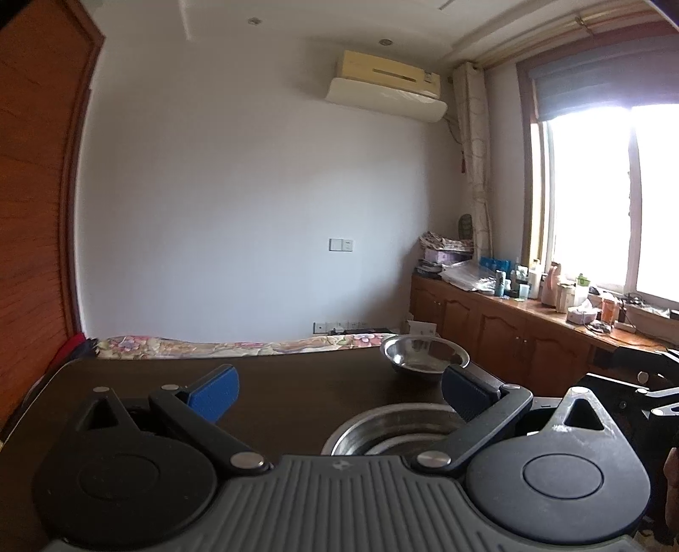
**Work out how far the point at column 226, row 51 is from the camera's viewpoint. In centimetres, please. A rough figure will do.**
Roughly 153 centimetres.

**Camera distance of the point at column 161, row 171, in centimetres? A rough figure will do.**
162 centimetres.

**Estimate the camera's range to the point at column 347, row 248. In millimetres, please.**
Close to 2073 millimetres.

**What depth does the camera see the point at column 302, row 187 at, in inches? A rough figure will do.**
Close to 75 inches.

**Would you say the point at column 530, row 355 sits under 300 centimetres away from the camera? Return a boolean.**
True

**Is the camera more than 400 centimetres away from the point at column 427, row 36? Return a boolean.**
False

